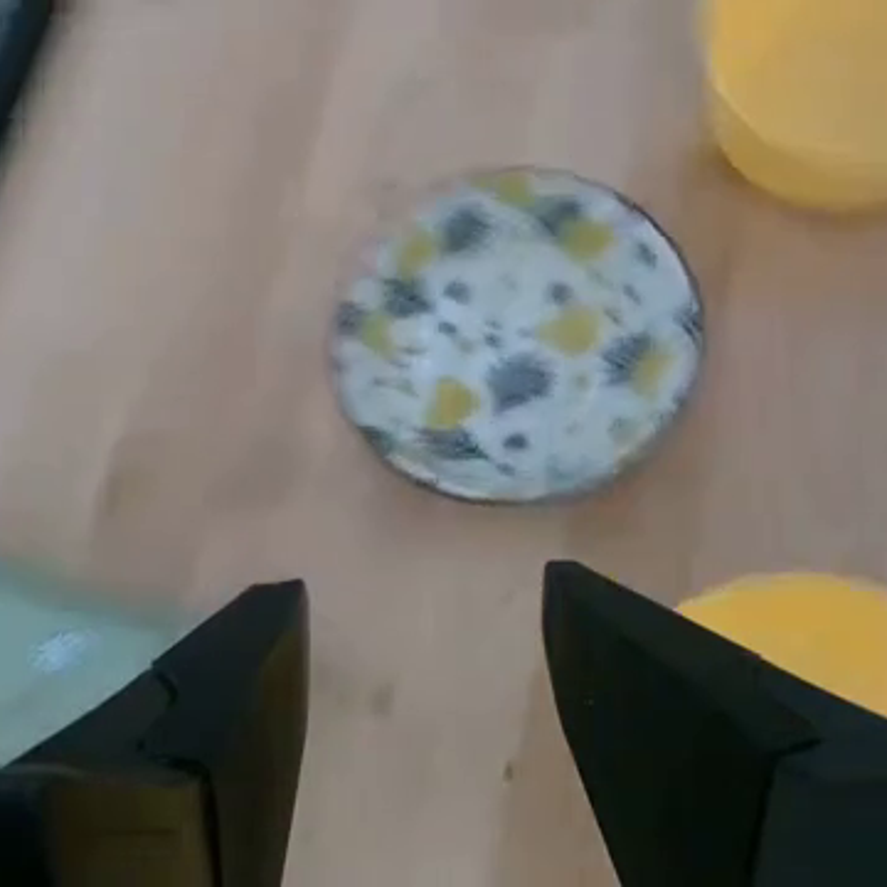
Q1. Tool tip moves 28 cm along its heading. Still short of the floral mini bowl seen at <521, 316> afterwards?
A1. no

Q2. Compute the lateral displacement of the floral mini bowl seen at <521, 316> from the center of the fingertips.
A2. 5.7 cm to the right

